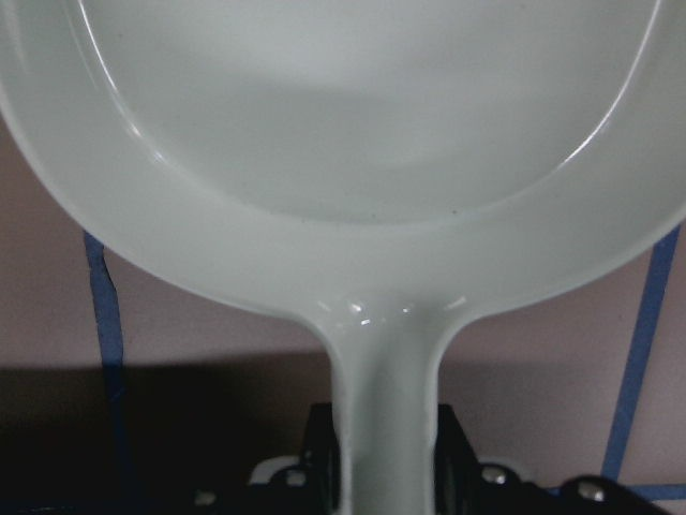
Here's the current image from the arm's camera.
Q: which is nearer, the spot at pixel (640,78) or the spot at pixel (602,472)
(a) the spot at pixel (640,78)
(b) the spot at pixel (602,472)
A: (a)
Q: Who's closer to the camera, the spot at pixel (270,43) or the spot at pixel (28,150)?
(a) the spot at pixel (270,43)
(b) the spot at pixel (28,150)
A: (b)
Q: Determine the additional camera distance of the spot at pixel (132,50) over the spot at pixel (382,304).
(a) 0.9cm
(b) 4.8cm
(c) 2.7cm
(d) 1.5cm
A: (c)
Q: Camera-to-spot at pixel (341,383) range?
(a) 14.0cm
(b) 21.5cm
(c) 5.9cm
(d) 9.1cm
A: (a)
